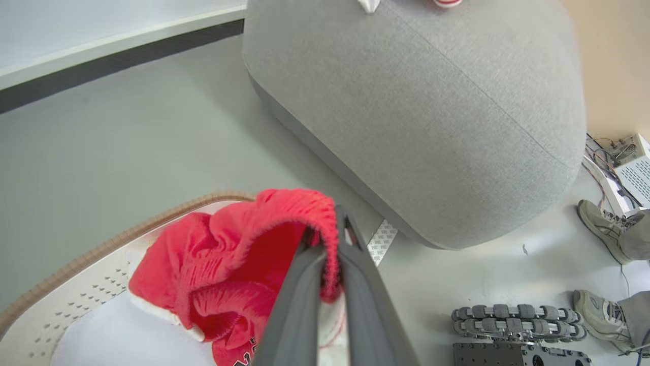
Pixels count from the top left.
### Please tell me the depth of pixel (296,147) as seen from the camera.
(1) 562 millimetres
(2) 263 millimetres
1

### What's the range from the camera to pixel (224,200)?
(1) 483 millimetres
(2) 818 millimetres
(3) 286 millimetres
3

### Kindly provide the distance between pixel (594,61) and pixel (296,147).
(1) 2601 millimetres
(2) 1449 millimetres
2

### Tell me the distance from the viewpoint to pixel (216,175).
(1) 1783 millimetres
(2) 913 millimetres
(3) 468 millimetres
3

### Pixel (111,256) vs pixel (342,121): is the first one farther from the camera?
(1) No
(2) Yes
1

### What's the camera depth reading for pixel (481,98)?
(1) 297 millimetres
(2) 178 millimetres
1

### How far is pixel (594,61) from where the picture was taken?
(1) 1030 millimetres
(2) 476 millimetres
1

